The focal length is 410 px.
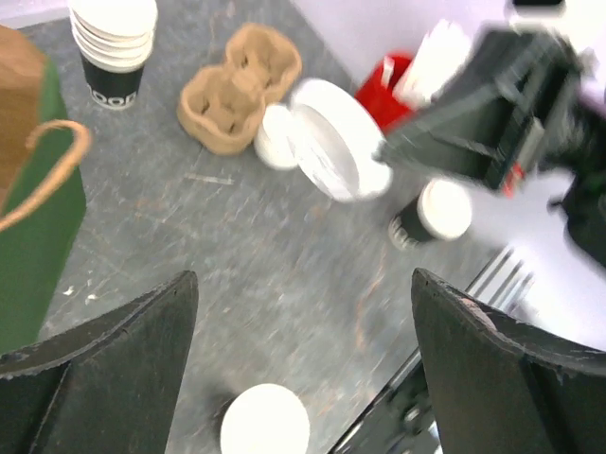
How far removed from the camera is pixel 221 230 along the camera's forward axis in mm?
571

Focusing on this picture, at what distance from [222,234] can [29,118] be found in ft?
0.906

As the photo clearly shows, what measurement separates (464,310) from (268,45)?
2.034 feet

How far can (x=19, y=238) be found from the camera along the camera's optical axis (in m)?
0.279

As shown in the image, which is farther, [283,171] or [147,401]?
[283,171]

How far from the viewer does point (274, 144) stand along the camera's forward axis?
23.62 inches

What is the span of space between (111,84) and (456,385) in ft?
1.794

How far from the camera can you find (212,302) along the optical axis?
531 mm

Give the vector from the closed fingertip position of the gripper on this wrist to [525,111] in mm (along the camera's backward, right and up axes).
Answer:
(-100, 137, 91)

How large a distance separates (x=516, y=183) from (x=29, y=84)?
351mm

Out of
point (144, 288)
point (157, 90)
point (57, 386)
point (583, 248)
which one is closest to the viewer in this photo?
point (57, 386)

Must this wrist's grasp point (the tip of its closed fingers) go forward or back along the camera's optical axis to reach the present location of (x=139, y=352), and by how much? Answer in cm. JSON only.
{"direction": "back", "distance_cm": 5.2}

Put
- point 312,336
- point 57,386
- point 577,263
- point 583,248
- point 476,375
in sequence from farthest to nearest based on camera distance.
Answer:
point 577,263 > point 312,336 > point 583,248 > point 476,375 > point 57,386

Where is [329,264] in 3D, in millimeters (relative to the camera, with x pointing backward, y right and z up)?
(-621, 40, -57)

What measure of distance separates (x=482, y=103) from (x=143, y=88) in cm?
50.7

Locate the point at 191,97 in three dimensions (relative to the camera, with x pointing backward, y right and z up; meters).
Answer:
(-0.543, -0.147, 0.171)

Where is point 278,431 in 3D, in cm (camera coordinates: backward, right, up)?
(-40.0, -2.4, -20.1)

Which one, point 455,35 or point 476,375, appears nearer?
point 476,375

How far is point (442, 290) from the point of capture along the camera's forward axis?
0.381ft

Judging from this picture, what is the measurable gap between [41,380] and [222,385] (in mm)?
474

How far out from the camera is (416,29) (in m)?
0.695

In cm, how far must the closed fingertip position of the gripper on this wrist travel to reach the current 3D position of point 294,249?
45.8

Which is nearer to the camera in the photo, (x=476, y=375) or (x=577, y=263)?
(x=476, y=375)

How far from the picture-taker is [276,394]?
411 mm

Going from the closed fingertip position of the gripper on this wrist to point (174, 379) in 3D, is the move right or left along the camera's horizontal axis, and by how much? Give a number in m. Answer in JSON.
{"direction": "left", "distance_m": 0.038}

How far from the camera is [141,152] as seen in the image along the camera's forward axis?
1.849 ft

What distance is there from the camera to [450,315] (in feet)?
0.347
